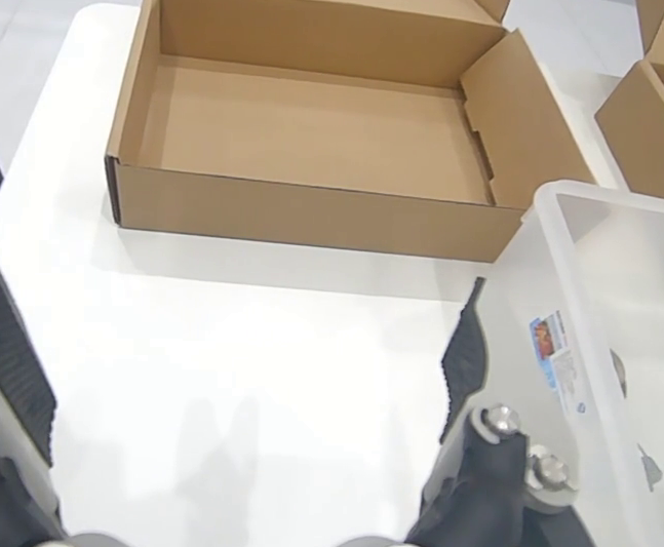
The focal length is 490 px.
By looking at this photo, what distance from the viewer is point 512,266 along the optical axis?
1.088 ft

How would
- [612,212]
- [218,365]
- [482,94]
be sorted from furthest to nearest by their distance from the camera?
1. [482,94]
2. [612,212]
3. [218,365]

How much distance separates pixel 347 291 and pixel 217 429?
0.416 feet

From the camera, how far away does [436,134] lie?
46.3cm

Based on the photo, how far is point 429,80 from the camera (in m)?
0.49

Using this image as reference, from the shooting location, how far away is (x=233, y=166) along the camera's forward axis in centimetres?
37.6

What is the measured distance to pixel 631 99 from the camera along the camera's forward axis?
0.49 metres

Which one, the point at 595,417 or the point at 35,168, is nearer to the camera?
the point at 595,417

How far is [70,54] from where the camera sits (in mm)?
380

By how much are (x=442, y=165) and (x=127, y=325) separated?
294 mm

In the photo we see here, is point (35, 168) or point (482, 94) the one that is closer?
point (35, 168)

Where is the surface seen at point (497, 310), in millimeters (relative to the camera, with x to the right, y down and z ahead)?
(35, 8, 117)

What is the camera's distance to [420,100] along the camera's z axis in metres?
0.49

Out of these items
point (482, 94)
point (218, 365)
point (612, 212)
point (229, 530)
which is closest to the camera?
point (229, 530)

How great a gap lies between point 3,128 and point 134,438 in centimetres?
107.4

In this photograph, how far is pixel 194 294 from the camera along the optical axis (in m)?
0.30

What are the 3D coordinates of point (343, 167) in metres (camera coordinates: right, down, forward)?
(0.009, -0.085, 0.409)

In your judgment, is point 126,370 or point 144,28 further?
point 144,28

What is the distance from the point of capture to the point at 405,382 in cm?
32.0

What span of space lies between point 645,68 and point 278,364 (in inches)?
16.77

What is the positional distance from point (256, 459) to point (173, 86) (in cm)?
31.3

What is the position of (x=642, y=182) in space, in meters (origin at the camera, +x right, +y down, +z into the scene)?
(0.258, -0.077, 0.474)

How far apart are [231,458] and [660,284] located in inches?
12.66
